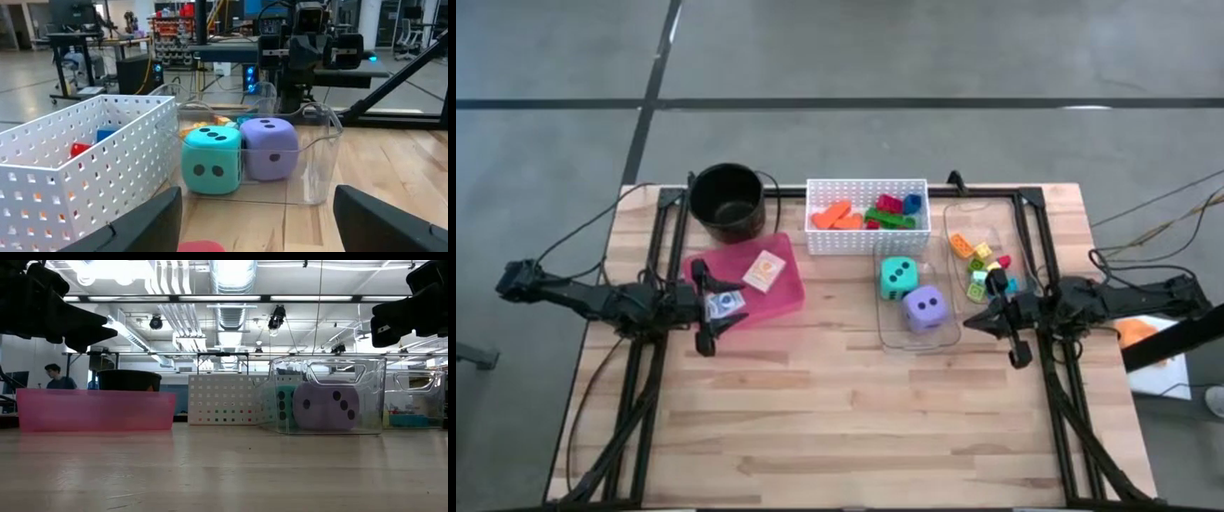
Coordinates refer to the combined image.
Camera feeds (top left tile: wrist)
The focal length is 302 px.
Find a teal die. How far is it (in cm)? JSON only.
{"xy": [211, 159], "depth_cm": 41.7}
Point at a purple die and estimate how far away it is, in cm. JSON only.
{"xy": [269, 149], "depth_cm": 45.6}
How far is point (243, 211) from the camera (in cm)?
40.5
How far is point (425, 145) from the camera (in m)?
0.603
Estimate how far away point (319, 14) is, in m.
0.533
